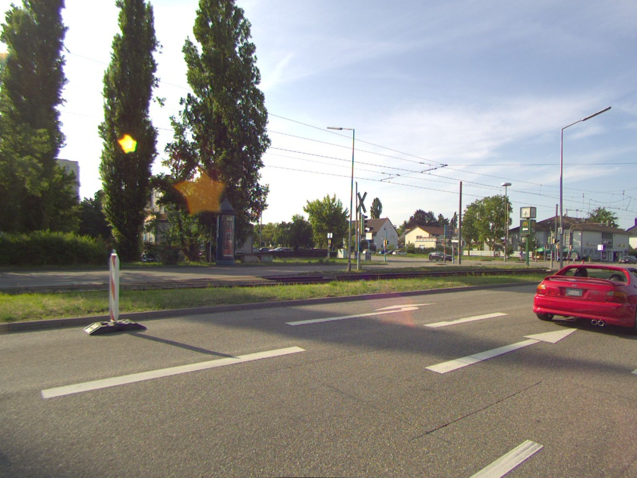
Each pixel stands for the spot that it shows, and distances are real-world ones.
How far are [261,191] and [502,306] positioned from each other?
3410 cm

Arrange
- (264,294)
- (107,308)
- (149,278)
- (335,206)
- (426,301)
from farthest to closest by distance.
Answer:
1. (335,206)
2. (149,278)
3. (426,301)
4. (264,294)
5. (107,308)

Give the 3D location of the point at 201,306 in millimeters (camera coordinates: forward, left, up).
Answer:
(7843, 2371, -1298)

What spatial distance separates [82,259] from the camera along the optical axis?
2529 centimetres

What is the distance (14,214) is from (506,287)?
42829mm

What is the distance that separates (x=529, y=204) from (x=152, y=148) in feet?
122

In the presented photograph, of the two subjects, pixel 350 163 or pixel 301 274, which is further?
pixel 350 163

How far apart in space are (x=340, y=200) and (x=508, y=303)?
190 ft

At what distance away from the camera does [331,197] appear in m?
66.1

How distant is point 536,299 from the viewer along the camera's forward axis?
26.4 feet

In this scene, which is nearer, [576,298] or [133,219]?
[576,298]

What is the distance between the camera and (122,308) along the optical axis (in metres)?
7.06

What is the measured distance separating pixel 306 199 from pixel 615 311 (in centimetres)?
6258

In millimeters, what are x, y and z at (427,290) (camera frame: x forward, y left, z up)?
(12455, -3446, -1552)

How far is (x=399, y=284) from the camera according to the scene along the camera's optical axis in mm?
12576

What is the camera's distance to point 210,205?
36.5m

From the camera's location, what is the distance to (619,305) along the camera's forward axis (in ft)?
23.4

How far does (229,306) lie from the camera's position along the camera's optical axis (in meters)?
8.20

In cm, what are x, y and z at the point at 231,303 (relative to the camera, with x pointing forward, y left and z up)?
(830, 185, -132)

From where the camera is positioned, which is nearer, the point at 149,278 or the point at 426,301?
the point at 426,301

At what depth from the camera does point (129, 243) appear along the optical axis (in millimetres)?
38412

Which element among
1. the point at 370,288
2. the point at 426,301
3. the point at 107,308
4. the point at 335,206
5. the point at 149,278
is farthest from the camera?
the point at 335,206

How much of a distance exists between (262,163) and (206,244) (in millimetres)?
10335
